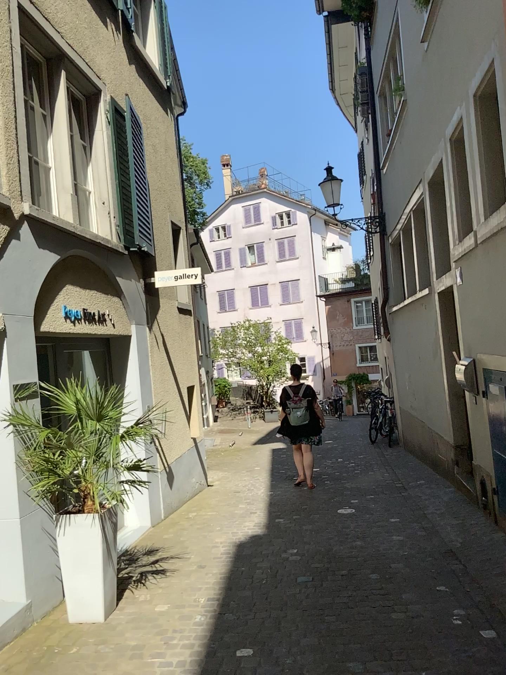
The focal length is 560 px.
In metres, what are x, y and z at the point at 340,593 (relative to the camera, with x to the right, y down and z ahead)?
(0.57, 1.72, 3.75)

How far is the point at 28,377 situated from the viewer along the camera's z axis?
393 centimetres

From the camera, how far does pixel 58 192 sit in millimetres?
4637

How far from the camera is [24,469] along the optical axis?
3.78m

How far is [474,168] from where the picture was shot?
14.6 ft

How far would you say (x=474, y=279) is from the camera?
4660mm

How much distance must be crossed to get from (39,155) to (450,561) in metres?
4.40

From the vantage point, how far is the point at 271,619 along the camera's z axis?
341 centimetres

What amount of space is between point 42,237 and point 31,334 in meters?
0.81

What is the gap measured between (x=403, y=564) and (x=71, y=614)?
93.6 inches

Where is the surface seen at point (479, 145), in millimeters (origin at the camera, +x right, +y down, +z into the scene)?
(1726, -1457, 4293)

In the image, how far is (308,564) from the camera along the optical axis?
4355mm

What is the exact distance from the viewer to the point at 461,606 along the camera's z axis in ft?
11.2

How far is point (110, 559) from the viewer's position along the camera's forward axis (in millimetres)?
3768

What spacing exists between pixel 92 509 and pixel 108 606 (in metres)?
0.63

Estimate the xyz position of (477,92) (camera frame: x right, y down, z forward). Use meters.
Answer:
(1.70, -1.86, 4.29)
